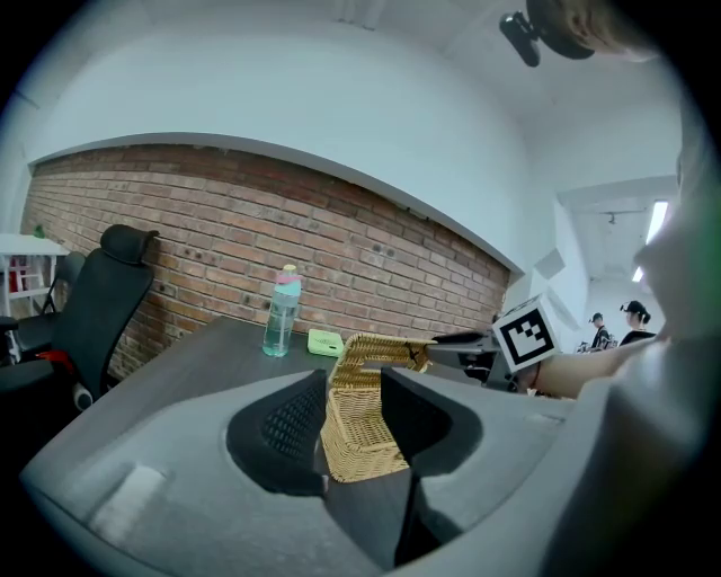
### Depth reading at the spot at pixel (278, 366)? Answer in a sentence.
Along the camera's viewing axis, the spot at pixel (278, 366) is 41.9 cm out.

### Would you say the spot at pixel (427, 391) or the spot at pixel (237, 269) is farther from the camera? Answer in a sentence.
Of the two, the spot at pixel (427, 391) and the spot at pixel (237, 269), the farther is the spot at pixel (237, 269).

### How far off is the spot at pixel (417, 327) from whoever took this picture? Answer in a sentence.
In this image, the depth of the spot at pixel (417, 327) is roughly 86.8 cm.

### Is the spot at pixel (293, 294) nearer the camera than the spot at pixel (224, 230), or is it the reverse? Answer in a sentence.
For the spot at pixel (293, 294) versus the spot at pixel (224, 230), closer to the camera is the spot at pixel (293, 294).

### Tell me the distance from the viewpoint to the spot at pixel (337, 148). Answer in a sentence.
The spot at pixel (337, 148) lies at roughly 52.9 cm from the camera.

